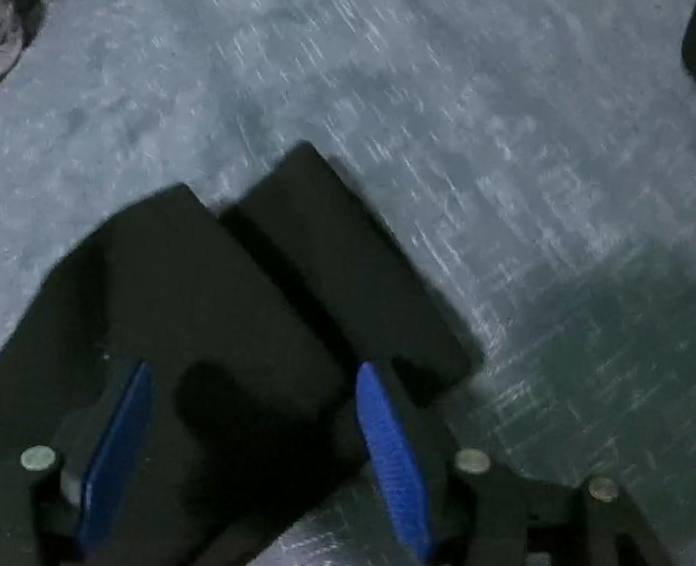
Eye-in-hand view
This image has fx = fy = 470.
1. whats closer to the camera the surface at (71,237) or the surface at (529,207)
surface at (529,207)
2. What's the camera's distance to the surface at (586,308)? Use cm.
14.2
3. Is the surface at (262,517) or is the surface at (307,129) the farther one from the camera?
surface at (307,129)
